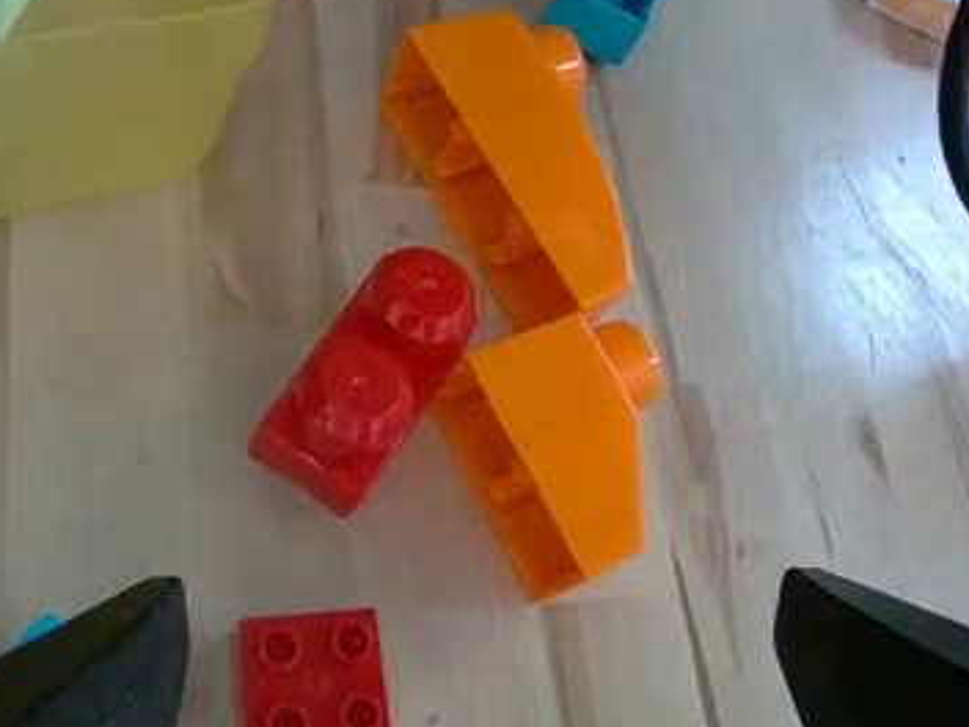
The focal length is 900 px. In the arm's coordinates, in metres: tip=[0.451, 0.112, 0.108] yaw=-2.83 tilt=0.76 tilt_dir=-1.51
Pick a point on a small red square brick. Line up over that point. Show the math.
Small red square brick: pixel (315, 681)
Where the gripper would land: (366, 712)
Error right in the picture ≈ -0.011 m
Error up in the picture ≈ 0.007 m
Picture right, in the arm's axes = (cos(yaw), sin(yaw)) = (cos(-2.83), sin(-2.83)) = (-0.952, -0.307)
Picture up, in the arm's axes = (-sin(yaw), cos(yaw)) = (0.307, -0.952)
Move = error right * picture right + error up * picture up = -0.011 * (-0.952, -0.307) + 0.007 * (0.307, -0.952) = (0.013, -0.003) m
Target = tip + move = (0.451, 0.112) + (0.013, -0.003) = (0.464, 0.109) m
Distance to move = sqrt(0.013^2 + (-0.003)^2) = 0.013 m
Lined up already (within 0.02 m)? 0.013 < 0.02, so yes
